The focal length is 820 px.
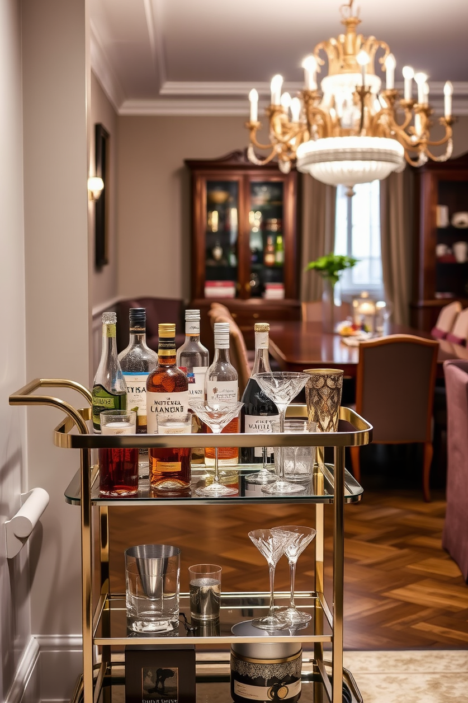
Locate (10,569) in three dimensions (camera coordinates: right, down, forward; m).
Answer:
(-0.55, 0.53, 1.99)

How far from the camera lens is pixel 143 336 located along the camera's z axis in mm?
1941

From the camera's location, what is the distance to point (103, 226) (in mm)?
6612

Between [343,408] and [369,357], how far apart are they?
2.14 m

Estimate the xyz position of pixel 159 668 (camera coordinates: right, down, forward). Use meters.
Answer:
(-0.17, 0.73, 1.88)

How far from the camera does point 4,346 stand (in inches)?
76.3

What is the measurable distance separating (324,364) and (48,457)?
89.0 inches

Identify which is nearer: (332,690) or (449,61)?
(332,690)

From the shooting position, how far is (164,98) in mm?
7630

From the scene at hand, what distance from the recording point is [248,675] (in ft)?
6.25

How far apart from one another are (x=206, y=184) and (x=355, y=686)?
614cm

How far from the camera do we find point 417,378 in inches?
166

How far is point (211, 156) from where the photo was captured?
7.95m

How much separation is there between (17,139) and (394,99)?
316cm

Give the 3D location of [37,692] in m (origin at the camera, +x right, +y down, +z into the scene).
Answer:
(-0.53, 0.92, 2.20)

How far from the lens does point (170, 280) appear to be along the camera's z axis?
8.05m

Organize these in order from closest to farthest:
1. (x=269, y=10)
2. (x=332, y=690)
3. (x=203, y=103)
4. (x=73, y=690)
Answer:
(x=332, y=690), (x=73, y=690), (x=269, y=10), (x=203, y=103)

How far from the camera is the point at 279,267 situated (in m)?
7.71

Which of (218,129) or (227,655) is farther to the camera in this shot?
(218,129)

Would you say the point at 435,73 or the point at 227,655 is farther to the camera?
the point at 435,73

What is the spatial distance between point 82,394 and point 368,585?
162 centimetres

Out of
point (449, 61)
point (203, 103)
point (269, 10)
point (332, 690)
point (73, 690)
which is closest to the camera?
point (332, 690)

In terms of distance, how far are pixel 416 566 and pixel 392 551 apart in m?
0.19
